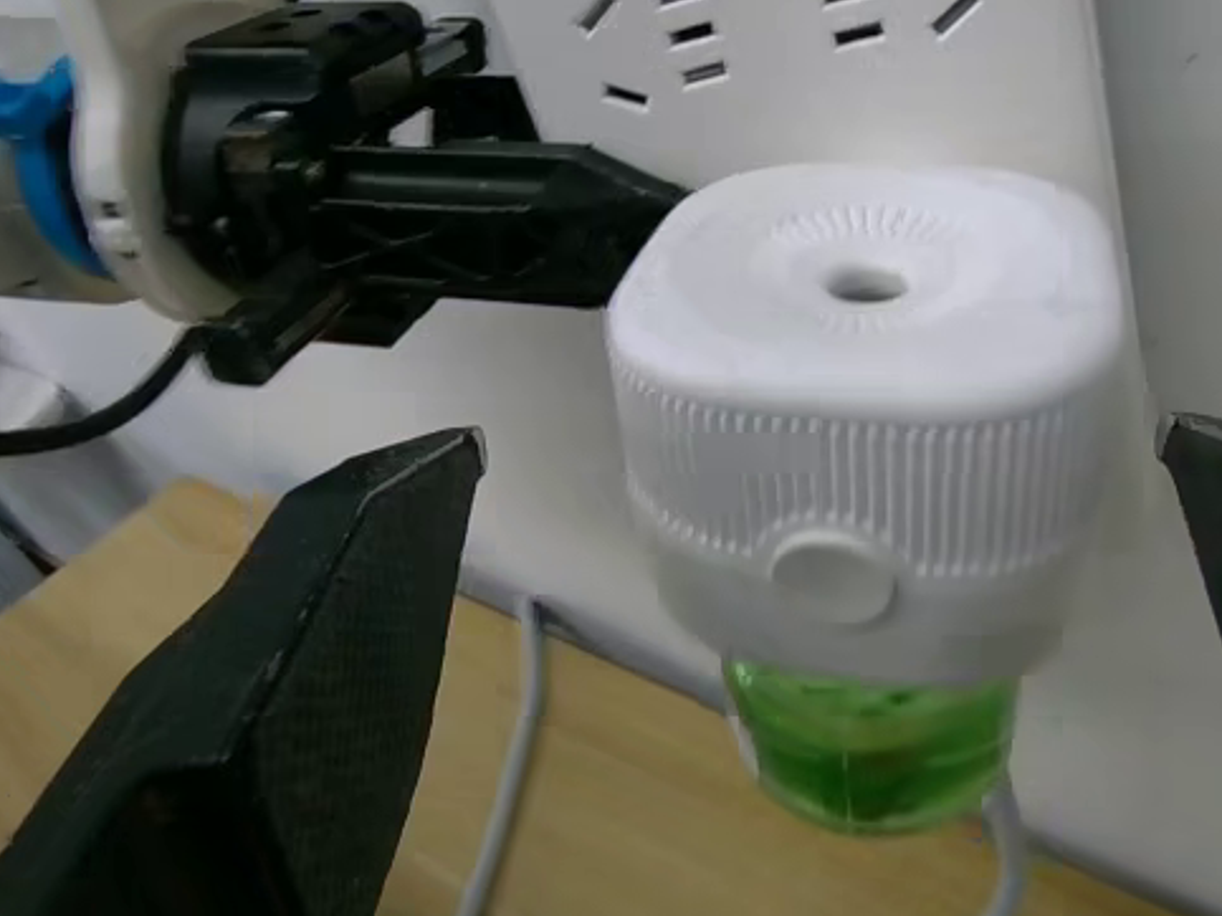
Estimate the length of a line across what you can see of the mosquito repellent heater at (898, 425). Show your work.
Physical span ≈ 5.0 cm
Edge pixels: (618, 419), (1111, 431)
Apparent span = √((1111 - 618)² + (431 - 419)²) = 493 px
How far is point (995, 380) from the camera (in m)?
0.09
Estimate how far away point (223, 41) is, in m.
0.17
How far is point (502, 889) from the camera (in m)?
0.34
